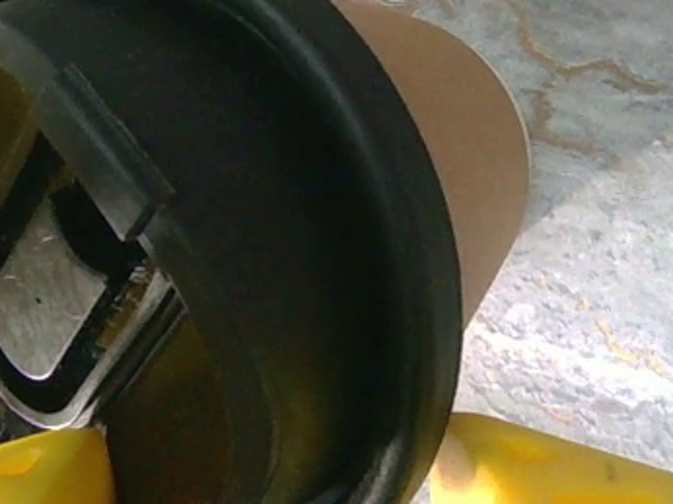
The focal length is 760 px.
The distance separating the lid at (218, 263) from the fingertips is 1.4 in.
